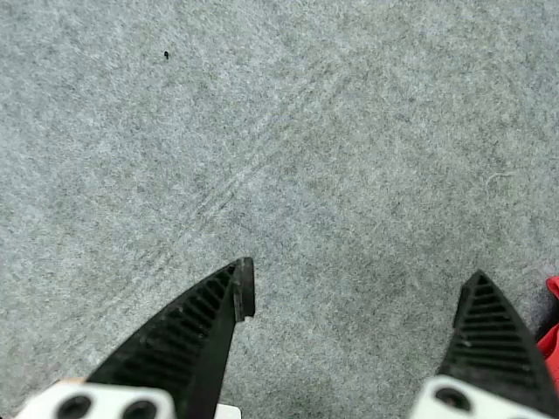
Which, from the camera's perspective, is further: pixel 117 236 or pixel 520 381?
pixel 117 236

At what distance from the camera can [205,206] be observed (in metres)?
0.278

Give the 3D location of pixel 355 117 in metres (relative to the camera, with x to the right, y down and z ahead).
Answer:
(0.061, -0.063, 0.285)

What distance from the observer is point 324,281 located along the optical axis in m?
0.286

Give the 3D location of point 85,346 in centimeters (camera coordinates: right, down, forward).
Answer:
(-12.6, 9.6, 27.3)

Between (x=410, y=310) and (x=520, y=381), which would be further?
(x=410, y=310)

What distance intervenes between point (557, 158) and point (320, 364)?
230mm

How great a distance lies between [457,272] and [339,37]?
190mm

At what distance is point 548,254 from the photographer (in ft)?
0.969

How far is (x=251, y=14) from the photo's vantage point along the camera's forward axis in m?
0.278

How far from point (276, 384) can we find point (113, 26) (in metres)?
0.273

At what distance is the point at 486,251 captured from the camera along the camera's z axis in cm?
29.3

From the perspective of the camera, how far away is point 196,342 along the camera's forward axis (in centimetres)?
9.5

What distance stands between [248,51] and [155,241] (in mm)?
147

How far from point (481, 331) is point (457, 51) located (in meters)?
0.256

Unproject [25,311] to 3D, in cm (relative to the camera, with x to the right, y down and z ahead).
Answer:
(-16.4, 7.1, 26.8)

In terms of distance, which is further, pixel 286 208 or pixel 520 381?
pixel 286 208

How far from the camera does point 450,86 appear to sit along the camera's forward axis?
0.289 m

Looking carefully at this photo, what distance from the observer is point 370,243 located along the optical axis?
28.7 cm

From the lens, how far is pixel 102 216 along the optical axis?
27.2cm

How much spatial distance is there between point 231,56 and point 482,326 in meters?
0.238
